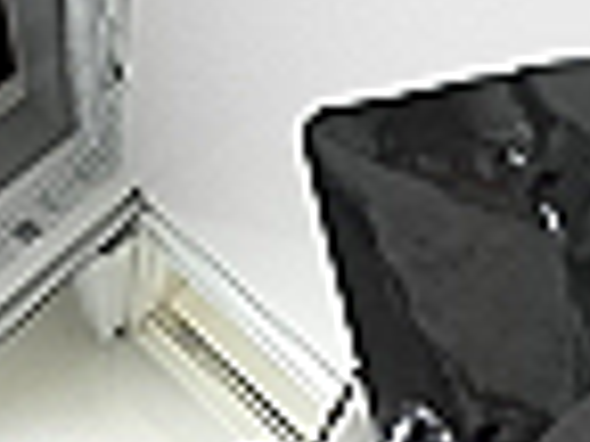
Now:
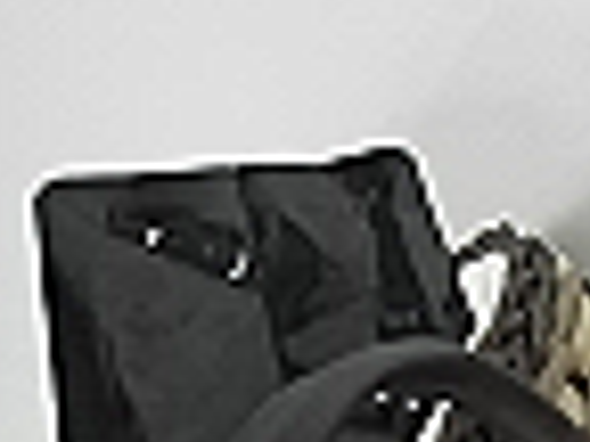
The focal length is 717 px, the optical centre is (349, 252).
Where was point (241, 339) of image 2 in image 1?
moved
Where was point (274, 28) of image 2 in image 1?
out of view
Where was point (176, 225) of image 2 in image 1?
moved
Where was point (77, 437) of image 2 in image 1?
moved
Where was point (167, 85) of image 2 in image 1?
out of view
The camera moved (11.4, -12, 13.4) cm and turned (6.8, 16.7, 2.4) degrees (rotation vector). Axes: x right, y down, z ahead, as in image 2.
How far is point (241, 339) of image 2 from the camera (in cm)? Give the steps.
Same point in image 1: it moved, so can't triangulate
Depth by eye ~ 21.0 cm
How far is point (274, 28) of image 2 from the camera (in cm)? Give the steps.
Same point in image 1: out of view, so can't triangulate
Depth by eye ~ 36.4 cm
